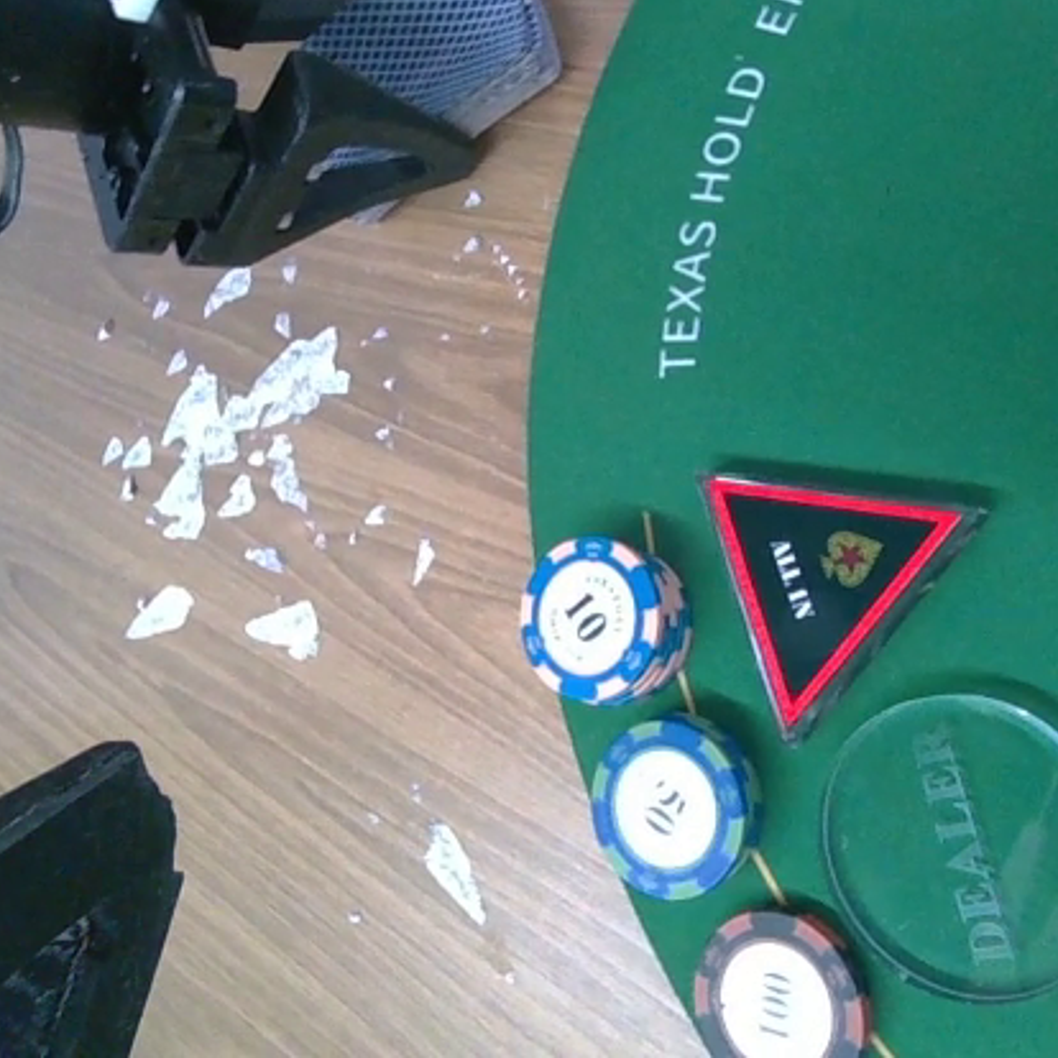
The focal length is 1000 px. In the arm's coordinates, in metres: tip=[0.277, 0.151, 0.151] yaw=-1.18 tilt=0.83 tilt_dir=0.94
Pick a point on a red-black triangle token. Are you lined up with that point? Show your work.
Red-black triangle token: at (829, 566)
Going straight down, the gripper lands at: (960, 725)
Error right in the picture ~ -0.025 m
Error up in the picture ~ 0.035 m
Picture right, in the arm's axes = (cos(yaw), sin(yaw)) = (cos(-1.18), sin(-1.18)) = (0.381, -0.925)
Picture up, in the arm's axes = (-sin(yaw), cos(yaw)) = (0.925, 0.381)
Move = error right * picture right + error up * picture up = -0.025 * (0.381, -0.925) + 0.035 * (0.925, 0.381) = (0.023, 0.036) m
Goal = tip + move = (0.277, 0.151) + (0.023, 0.036) = (0.300, 0.187) m
Length of the move = sqrt(0.023**2 + 0.036**2) = 0.043 m
Lined up (within 0.02 m)? 0.043 >= 0.02, so no
